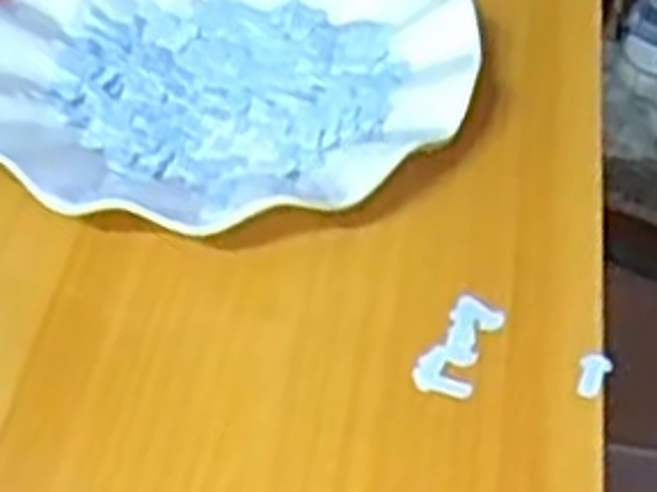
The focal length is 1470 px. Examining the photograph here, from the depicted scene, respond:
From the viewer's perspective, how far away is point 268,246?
486 mm

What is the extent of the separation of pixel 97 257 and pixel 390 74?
12.8 cm

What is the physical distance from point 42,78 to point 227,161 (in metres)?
0.082

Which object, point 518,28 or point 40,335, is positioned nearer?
point 40,335

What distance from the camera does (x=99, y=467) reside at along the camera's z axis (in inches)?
16.64

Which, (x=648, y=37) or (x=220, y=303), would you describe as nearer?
(x=220, y=303)

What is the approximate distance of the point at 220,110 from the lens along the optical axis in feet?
1.751

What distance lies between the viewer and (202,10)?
1.905 ft

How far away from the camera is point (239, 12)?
1.900ft

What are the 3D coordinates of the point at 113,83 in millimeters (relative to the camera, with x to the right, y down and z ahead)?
(-80, -60, 544)

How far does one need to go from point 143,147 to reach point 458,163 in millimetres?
111

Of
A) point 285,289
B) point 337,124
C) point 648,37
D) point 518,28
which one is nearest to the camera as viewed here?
point 285,289

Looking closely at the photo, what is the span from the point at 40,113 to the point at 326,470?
0.186 meters

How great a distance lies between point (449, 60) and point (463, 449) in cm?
16.1

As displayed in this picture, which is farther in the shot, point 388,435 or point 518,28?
point 518,28

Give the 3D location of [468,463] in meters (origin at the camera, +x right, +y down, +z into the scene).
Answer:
(0.039, 0.061, 0.418)

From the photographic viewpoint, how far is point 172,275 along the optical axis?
0.482 m

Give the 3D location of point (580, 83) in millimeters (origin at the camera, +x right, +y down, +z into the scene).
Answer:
(93, -60, 553)

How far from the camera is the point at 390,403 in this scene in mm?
433

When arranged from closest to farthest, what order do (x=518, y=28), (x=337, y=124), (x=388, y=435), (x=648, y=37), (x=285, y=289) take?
(x=388, y=435) < (x=285, y=289) < (x=337, y=124) < (x=518, y=28) < (x=648, y=37)

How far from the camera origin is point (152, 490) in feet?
1.361

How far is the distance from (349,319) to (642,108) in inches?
34.52

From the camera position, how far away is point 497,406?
1.427 ft
